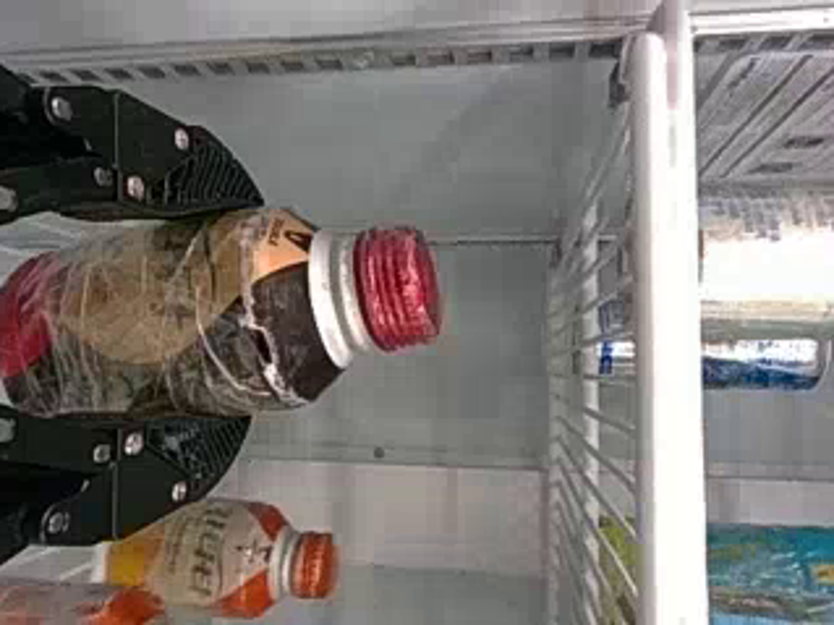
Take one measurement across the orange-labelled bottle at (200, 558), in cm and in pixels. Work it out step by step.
True size ≈ 13.6 cm
Endpoints: (105, 558), (335, 558)
Size in the image = 335 − 105 = 230 px
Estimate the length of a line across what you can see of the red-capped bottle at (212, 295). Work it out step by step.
True size ≈ 5.1 cm
Endpoints: (203, 217), (227, 415)
Size in the image = √((227 − 203)² + (415 − 217)²) = 199 px
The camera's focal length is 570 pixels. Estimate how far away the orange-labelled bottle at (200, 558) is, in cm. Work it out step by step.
Depth = focal length × true size ÷ size in the image = 570 × 13.6 ÷ 230 = 33.7 cm
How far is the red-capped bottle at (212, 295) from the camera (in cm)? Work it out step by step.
Depth = focal length × true size ÷ size in the image = 570 × 5.1 ÷ 199 = 14.6 cm
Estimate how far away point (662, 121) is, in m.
0.144
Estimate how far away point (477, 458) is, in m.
0.490
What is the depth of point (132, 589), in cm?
22.4
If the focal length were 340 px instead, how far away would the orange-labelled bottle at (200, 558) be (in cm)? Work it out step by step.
Depth = focal length × true size ÷ size in the image = 340 × 13.6 ÷ 230 = 20.1 cm
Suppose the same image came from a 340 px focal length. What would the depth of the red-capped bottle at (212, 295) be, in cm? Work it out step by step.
Depth = focal length × true size ÷ size in the image = 340 × 5.1 ÷ 199 = 8.7 cm
